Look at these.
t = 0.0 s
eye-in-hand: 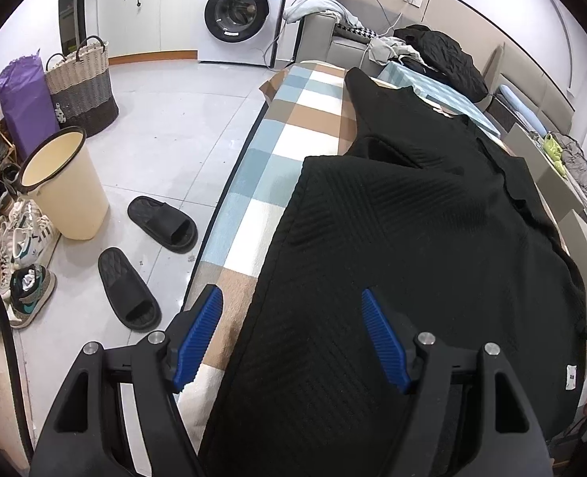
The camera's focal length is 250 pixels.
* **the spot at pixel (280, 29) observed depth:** 1516 millimeters
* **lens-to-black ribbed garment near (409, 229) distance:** 193 millimeters
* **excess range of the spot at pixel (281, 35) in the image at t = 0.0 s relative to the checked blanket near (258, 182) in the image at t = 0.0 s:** 1329 millimeters
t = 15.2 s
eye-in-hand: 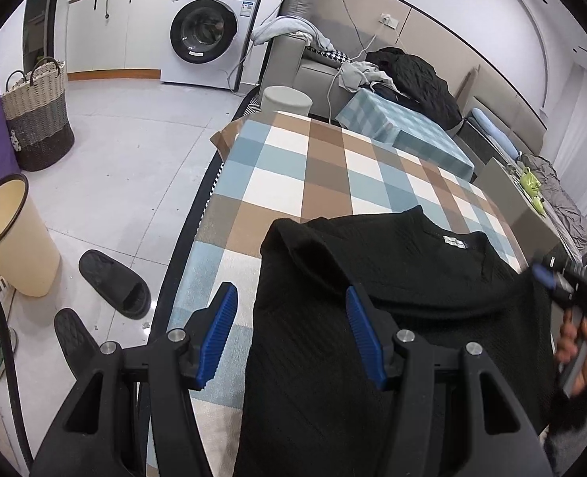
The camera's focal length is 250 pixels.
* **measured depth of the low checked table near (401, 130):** 981 millimeters
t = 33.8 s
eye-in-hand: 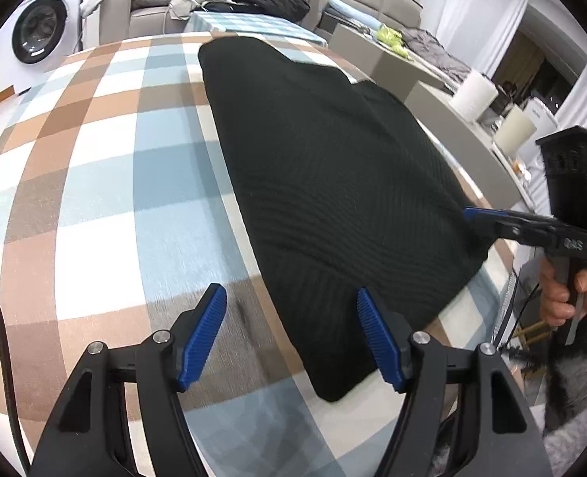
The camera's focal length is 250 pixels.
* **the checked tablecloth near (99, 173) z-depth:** 154 millimeters
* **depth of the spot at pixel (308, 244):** 135 millimeters
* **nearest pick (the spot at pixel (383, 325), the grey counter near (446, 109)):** The spot at pixel (383, 325)
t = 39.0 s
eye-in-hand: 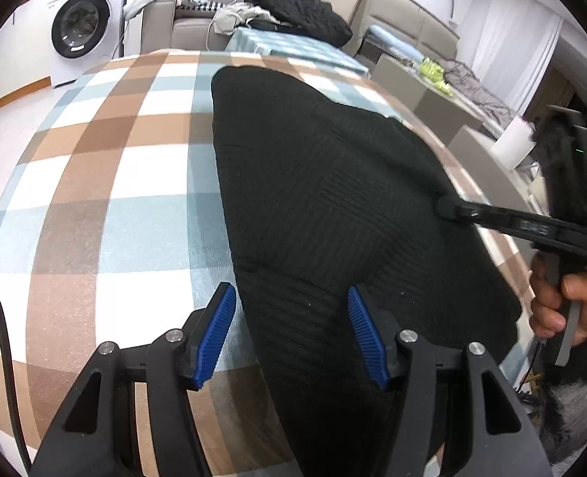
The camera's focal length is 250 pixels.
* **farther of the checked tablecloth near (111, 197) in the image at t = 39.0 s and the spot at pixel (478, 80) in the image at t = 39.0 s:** The spot at pixel (478, 80) in the image at t = 39.0 s
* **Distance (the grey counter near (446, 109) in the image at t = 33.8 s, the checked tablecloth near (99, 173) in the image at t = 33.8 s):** 684 millimeters
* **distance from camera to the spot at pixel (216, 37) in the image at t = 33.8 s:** 388 millimeters
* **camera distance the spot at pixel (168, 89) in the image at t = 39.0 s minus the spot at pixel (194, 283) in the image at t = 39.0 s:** 125 millimeters
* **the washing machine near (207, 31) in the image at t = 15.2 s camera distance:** 1364 millimeters
